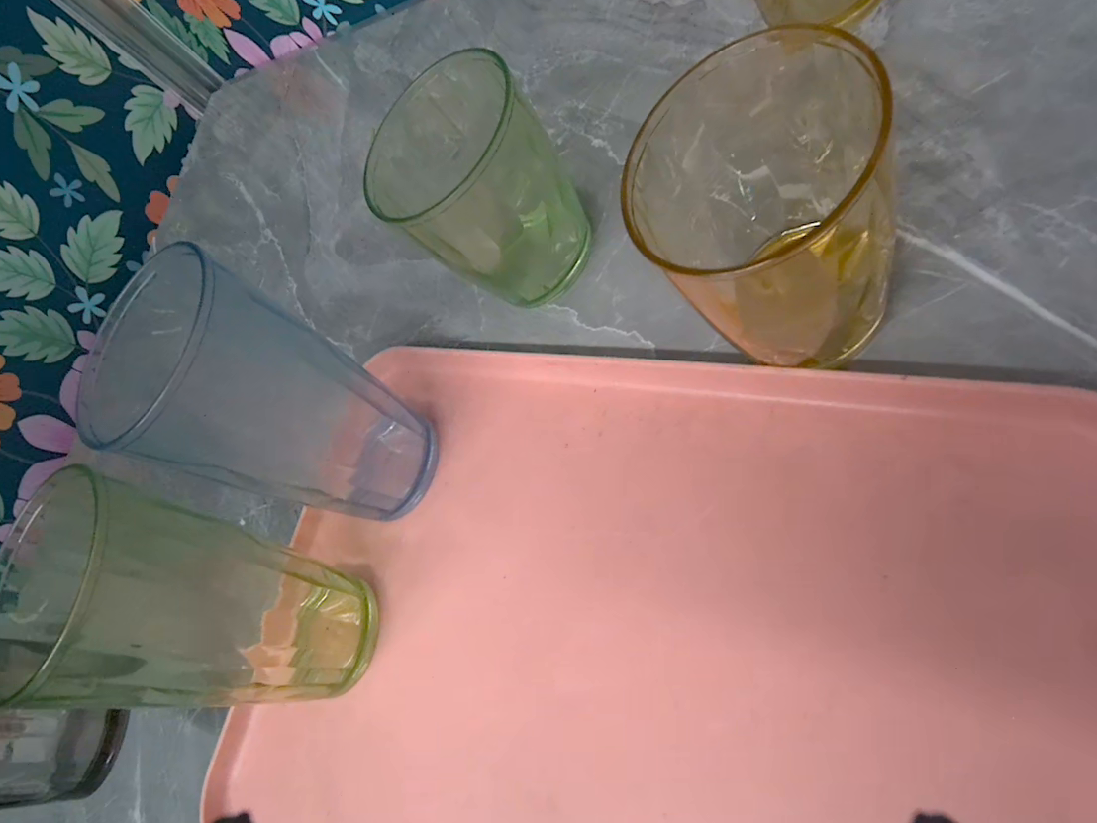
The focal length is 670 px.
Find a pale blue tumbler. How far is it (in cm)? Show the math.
Position in the image: (225, 393)
Opposite edges: (211, 477), (316, 332)
Apparent size = sqrt((316 - 211)^2 + (477 - 332)^2) = 179 px
Real size: about 7.1 cm
Depth = focal length * real size / apparent size = 670 * 7.1 / 179 = 26.6 cm
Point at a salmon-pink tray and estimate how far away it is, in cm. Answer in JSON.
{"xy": [765, 611], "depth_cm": 24.5}
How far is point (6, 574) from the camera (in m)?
0.255
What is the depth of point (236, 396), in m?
0.253
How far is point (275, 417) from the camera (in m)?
0.270
